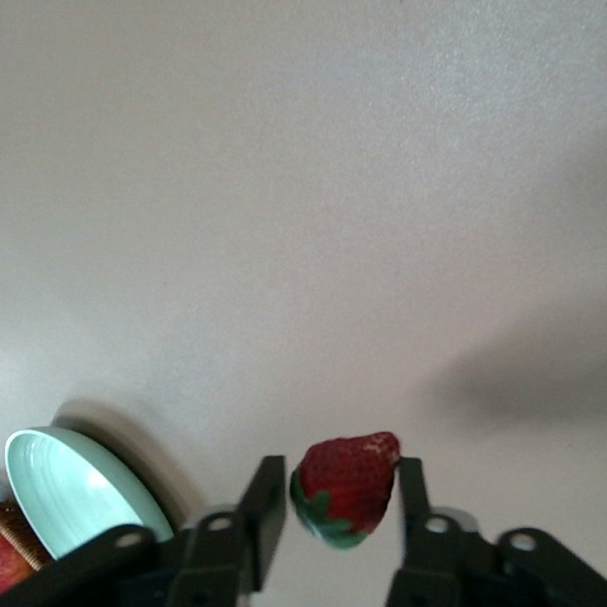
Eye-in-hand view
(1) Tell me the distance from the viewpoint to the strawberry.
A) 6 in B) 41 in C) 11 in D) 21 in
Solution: A) 6 in
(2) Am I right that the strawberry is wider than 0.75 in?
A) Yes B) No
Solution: A) Yes
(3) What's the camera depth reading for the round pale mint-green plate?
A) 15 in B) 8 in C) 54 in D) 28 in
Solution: A) 15 in
